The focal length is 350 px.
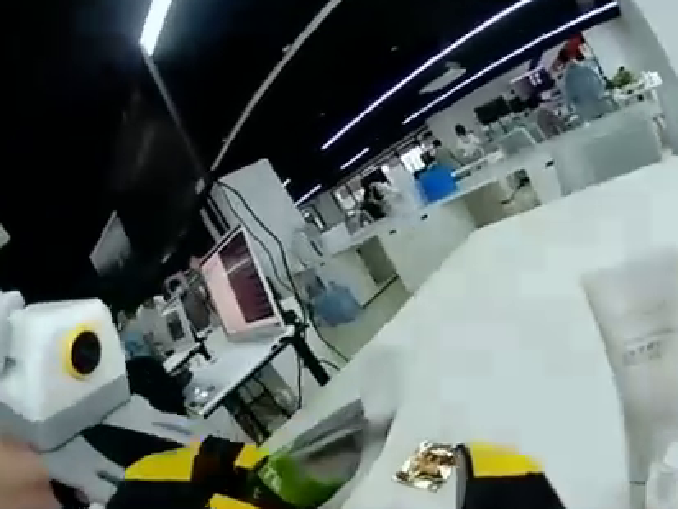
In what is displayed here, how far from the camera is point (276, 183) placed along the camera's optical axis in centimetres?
456.7

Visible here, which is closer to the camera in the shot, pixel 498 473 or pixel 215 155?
pixel 498 473

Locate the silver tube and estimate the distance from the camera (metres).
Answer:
[322, 465], 0.104 metres

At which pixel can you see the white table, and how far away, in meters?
[517, 329], 0.456 meters

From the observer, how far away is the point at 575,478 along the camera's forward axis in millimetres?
184

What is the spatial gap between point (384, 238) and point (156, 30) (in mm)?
2555

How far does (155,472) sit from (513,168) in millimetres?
2675

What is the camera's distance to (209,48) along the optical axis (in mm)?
2302

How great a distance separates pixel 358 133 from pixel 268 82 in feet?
8.705

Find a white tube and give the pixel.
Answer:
[644, 347]

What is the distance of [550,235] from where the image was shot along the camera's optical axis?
2.330ft

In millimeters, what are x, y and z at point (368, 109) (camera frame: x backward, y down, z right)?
(-4738, -2138, 432)

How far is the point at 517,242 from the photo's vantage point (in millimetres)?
809

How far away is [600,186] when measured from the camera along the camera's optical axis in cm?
79.7

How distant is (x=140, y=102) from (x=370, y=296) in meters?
3.379

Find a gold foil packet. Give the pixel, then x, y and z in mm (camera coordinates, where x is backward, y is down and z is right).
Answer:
(429, 465), at (-309, 222, 99)

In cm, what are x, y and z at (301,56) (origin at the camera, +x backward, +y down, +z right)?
(-319.9, -209.9, -37.9)

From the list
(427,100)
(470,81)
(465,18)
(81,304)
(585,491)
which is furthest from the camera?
(427,100)

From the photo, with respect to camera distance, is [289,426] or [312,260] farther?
[312,260]

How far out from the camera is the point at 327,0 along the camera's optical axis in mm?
2337

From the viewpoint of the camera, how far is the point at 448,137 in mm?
5396
